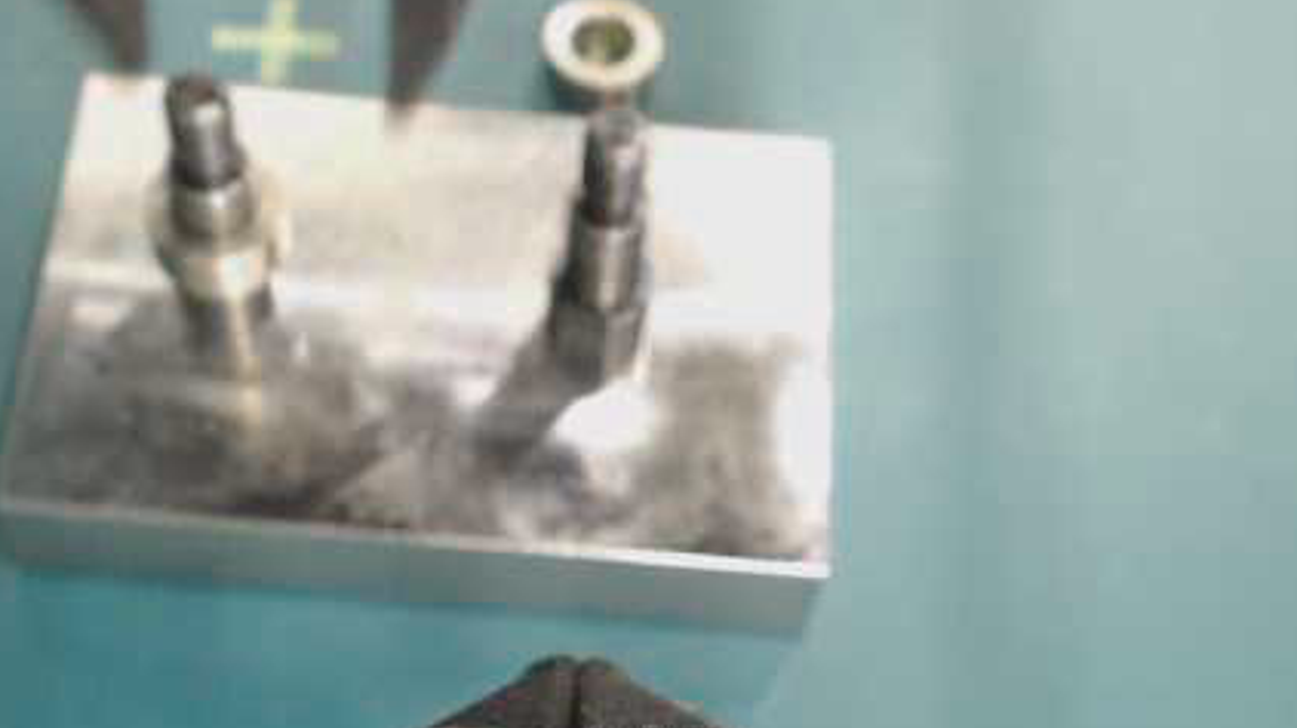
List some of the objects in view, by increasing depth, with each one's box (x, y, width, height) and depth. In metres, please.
1. threaded metal bolt: [166, 74, 80, 116]; 0.327 m
2. threaded metal bolt: [581, 108, 64, 116]; 0.328 m
3. metal nut: [148, 172, 141, 129]; 0.351 m

